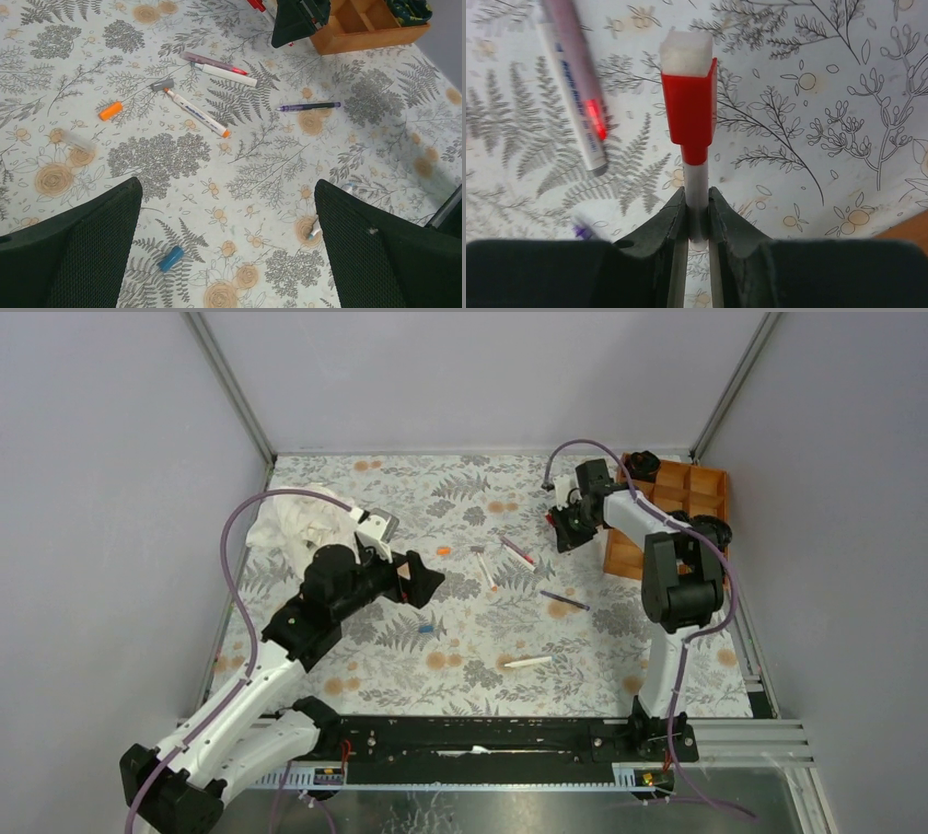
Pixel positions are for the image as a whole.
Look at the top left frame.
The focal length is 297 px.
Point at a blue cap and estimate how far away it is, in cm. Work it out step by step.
Location: (170, 258)
Edges: (160, 269), (181, 248)
Span in the image = √((181 − 160)² + (269 − 248)²) = 30 px
Actual span ≈ 3.2 cm
Depth = focal length × actual span / span in the image = 297 × 3.2 / 30 = 31.7 cm
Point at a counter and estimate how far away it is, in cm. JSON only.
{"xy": [354, 115], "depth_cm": 50.9}
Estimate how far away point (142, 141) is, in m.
0.386
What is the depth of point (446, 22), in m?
0.640
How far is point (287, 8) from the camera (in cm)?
40.7
